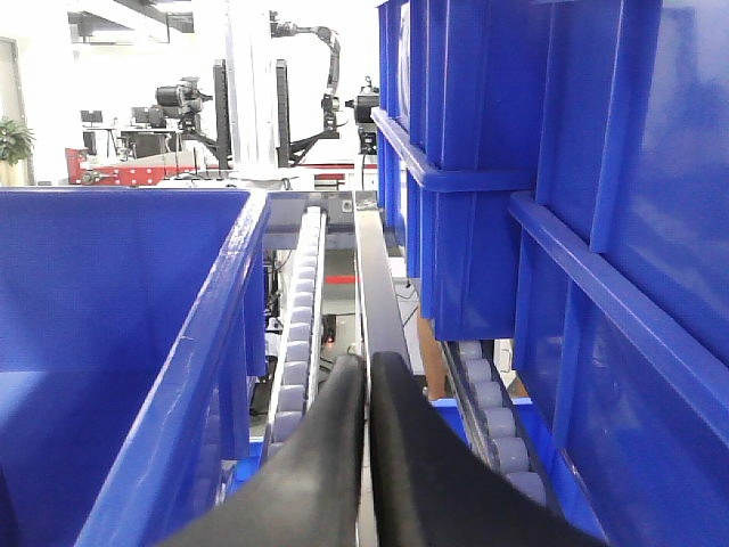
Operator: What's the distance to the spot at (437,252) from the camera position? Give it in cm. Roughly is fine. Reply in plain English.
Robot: The spot at (437,252) lies at roughly 53 cm from the camera.
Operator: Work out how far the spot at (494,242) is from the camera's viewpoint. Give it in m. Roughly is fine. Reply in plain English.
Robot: The z-distance from the camera to the spot at (494,242) is 0.52 m.
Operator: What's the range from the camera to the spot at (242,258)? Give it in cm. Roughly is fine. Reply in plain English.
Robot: The camera sees the spot at (242,258) at a depth of 35 cm.
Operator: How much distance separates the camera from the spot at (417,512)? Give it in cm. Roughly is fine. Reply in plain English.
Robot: Relative to the camera, the spot at (417,512) sits at a depth of 6 cm.
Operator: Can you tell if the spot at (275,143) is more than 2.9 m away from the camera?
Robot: No.
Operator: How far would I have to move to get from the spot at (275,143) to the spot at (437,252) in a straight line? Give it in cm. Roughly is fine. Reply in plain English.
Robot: A string stretched from the spot at (275,143) to the spot at (437,252) would measure 183 cm.
